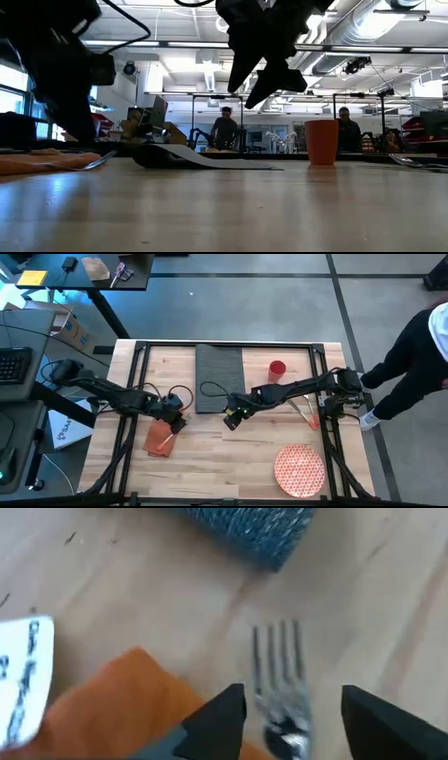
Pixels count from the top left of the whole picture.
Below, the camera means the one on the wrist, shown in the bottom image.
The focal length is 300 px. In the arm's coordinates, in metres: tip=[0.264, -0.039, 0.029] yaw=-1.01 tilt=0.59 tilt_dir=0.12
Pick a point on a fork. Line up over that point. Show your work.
Fork: pixel (279, 687)
Where the gripper would land: (264, 701)
Error right in the image: about 0.007 m
Error up in the image: about 0.007 m
Image right, in the arm's axes = (cos(yaw), sin(yaw)) = (cos(-1.01), sin(-1.01)) = (0.532, -0.847)
Image up, in the arm's axes = (-sin(yaw), cos(yaw)) = (0.847, 0.532)
Move = error right * image right + error up * image up = 0.007 * (0.532, -0.847) + 0.007 * (0.847, 0.532) = (0.010, -0.002) m
New position = tip + move = (0.264, -0.039) + (0.010, -0.002) = (0.274, -0.041) m
Distance to move = sqrt(0.010^2 + (-0.002)^2) = 0.010 m
Lined up before the move (within 0.02 m)? 0.010 < 0.02, so yes
